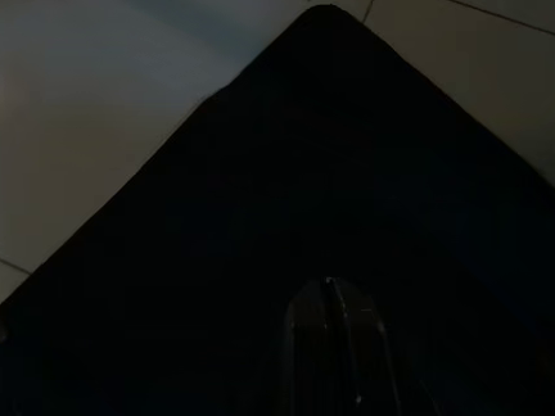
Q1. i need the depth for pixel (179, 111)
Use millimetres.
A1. 753

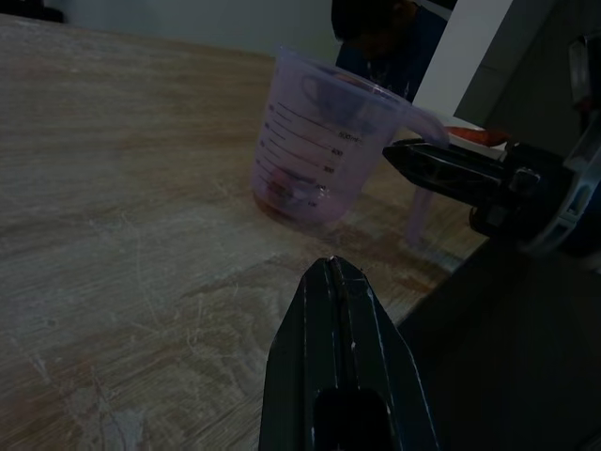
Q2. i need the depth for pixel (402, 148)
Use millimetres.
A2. 244

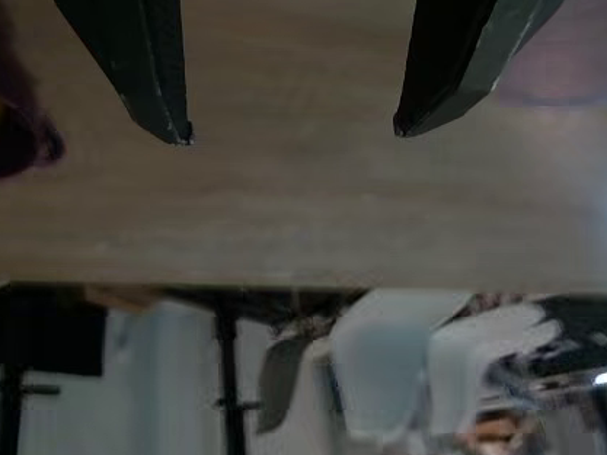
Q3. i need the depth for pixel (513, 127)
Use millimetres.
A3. 454

